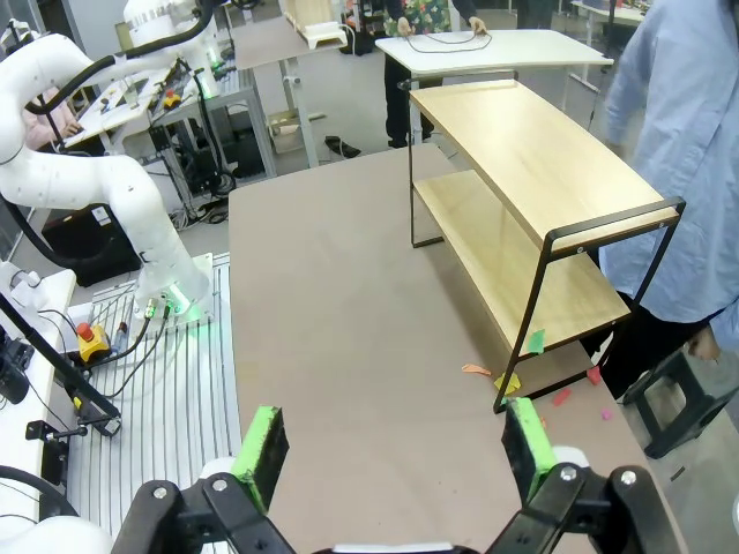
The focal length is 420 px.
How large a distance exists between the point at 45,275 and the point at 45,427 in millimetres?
2296

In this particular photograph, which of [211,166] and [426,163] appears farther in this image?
[211,166]

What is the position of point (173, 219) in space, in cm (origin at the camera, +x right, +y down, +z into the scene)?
(-125.6, -42.3, 245.1)

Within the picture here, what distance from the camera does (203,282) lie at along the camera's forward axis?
3.351ft

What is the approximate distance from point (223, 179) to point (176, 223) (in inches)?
16.87

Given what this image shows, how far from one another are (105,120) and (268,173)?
1093 millimetres

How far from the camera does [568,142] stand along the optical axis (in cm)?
47.9

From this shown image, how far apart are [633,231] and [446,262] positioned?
474 millimetres

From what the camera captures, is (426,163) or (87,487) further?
(426,163)

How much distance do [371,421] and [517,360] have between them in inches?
9.94

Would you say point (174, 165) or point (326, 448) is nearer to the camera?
point (326, 448)

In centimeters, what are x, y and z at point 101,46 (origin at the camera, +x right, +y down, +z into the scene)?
(-401.4, -358.0, 455.1)

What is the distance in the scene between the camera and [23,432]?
66.4 centimetres

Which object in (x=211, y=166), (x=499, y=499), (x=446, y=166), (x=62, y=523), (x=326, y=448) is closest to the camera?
(x=62, y=523)

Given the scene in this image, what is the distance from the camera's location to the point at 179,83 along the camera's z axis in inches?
88.51

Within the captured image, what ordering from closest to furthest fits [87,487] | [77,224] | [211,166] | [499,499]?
[499,499]
[87,487]
[77,224]
[211,166]

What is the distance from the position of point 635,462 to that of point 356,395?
1.536 feet

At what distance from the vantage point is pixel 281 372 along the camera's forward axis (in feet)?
2.29

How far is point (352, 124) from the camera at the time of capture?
308.0 cm

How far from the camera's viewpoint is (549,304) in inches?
21.10

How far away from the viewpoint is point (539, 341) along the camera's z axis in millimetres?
499

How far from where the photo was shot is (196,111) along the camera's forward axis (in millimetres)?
2028

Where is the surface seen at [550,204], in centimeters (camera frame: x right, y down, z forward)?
(18.8, -8.4, 39.8)
